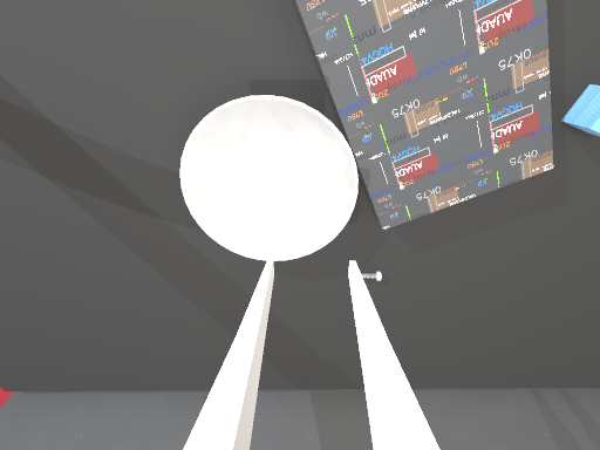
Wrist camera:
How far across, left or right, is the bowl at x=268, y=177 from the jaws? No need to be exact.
4 centimeters left
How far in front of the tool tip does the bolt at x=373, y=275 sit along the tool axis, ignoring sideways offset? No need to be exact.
20 centimeters
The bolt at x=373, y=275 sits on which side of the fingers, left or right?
right
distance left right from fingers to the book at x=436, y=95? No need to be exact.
10 centimeters right
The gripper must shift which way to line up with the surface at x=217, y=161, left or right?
left
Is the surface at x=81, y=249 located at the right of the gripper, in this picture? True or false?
false
